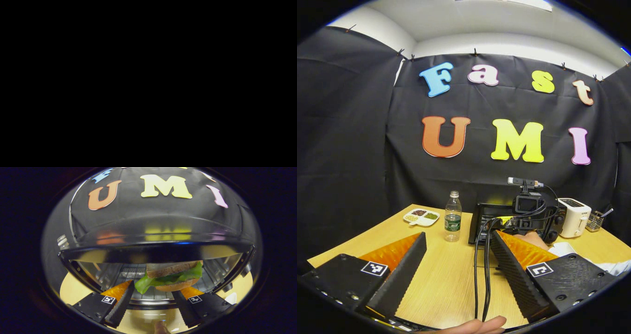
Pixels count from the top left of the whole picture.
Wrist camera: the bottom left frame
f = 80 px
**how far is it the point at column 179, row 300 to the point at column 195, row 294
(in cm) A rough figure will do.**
3 cm

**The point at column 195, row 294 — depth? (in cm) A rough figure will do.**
8 cm

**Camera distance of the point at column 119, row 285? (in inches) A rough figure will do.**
5 in

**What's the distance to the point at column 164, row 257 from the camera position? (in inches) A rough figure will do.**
3 in

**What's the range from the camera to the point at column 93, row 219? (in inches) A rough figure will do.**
16 in

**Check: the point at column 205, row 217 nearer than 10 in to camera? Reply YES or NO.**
NO

